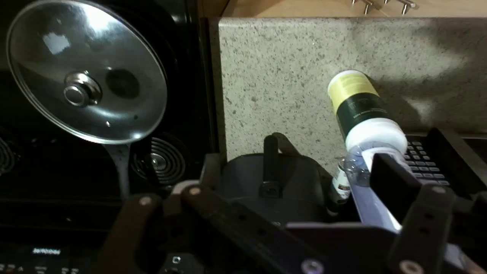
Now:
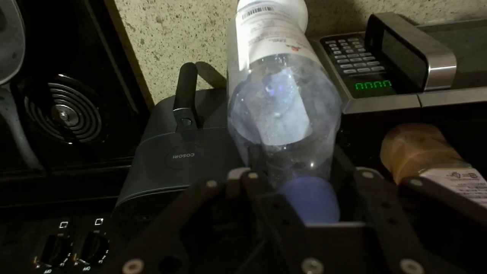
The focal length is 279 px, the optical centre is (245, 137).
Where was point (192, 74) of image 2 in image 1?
[275, 147]
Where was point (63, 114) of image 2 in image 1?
[154, 161]
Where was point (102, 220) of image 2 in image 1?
[179, 258]
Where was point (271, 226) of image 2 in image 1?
on the gripper
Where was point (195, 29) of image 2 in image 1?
[281, 109]
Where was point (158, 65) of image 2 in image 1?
[241, 130]
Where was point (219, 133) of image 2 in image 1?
[297, 205]
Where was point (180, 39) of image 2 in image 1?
[267, 114]
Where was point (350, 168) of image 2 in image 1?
on the gripper
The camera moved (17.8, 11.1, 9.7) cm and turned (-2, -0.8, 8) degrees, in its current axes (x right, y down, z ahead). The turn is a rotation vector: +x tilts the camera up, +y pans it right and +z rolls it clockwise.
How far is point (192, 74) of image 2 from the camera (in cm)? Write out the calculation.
In image 1: (275, 147)
Lens distortion: small
Corrected for the turn = (275, 147) rotated by (2, 0.8, -8) degrees = (279, 133)
Parallax in x = 279 − 192 = 87 px
Pixels from centre = 279 − 245 = 34 px
Depth = (focal length × move right − pixels from centre × move ahead) ÷ parallax = (279 × 17.8 − 34 × 9.7) ÷ 87 = (4966.2 − 329.8) ÷ 87 = 4636.4 ÷ 87 = 53.3 cm
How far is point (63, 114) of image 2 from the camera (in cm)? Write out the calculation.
In image 1: (154, 161)
Lens distortion: small
Corrected for the turn = (154, 161) rotated by (2, 0.8, -8) degrees = (162, 163)
Parallax in x = 162 − 63 = 99 px
Pixels from centre = 162 − 245 = -83 px
Depth = (focal length × move right − pixels from centre × move ahead) ÷ parallax = (279 × 17.8 − (-83) × 9.7) ÷ 99 = (4966.2 − (-805.1)) ÷ 99 = 5771.3 ÷ 99 = 58.3 cm
